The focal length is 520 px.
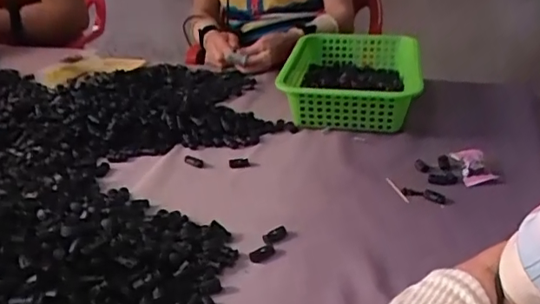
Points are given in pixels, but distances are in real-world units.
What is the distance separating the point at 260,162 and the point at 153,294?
0.30m

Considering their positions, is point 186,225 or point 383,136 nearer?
point 186,225

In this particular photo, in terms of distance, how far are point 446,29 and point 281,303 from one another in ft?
3.85

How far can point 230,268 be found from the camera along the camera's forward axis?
0.55 m

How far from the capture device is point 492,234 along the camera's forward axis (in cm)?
64.1

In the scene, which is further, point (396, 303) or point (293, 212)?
point (293, 212)

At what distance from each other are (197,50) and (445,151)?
28.00 inches

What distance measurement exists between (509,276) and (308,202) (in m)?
0.35

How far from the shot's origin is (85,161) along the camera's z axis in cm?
74.3

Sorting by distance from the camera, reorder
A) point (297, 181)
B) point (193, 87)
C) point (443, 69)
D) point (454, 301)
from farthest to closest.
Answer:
1. point (443, 69)
2. point (193, 87)
3. point (297, 181)
4. point (454, 301)

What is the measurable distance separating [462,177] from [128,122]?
48.9cm

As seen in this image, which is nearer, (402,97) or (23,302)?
(23,302)

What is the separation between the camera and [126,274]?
0.49 m

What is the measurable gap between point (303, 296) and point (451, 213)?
23.7cm

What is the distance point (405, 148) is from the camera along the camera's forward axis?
767 mm

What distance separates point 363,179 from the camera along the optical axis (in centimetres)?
69.4

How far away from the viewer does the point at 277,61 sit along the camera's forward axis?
1.13 meters

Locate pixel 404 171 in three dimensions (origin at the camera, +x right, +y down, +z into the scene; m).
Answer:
(0.182, 0.027, 0.710)

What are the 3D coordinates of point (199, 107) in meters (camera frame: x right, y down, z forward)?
(-0.116, -0.073, 0.857)

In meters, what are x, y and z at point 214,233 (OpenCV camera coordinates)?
(-0.063, 0.091, 0.587)

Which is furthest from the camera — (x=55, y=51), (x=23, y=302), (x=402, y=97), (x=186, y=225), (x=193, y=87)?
(x=55, y=51)

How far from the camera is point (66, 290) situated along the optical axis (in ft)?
1.52

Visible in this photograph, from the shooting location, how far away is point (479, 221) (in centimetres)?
64.1
